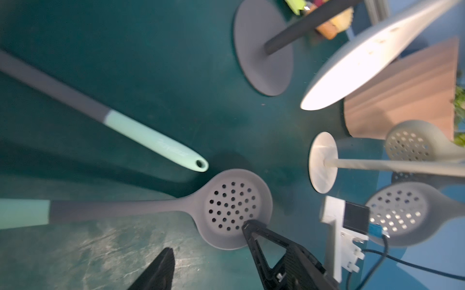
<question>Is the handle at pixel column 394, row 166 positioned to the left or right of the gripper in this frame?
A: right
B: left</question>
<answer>A</answer>
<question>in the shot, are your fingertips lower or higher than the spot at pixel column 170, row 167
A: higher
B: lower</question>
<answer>B</answer>
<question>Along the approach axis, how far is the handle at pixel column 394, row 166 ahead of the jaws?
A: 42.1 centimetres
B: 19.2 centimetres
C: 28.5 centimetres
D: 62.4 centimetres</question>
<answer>B</answer>
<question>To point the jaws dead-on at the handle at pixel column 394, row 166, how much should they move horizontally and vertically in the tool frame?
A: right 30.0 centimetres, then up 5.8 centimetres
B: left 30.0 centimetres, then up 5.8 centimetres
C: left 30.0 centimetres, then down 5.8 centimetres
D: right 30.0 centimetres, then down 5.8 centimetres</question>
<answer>D</answer>
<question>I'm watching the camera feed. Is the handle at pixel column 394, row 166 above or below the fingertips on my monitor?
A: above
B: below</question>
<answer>A</answer>
